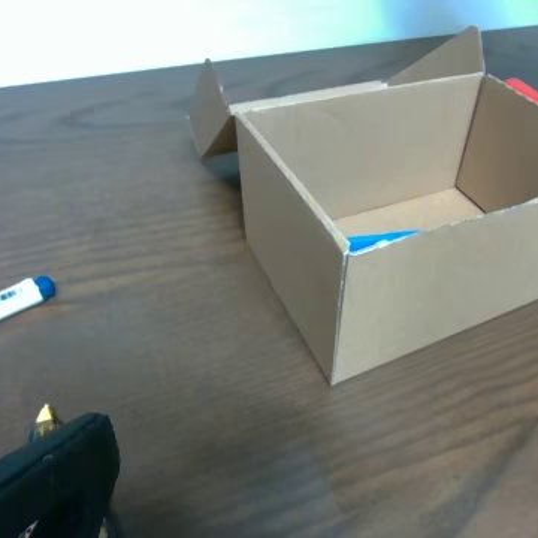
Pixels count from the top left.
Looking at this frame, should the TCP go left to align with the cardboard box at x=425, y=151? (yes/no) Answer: no
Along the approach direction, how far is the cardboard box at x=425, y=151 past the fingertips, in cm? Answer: 30.9 cm
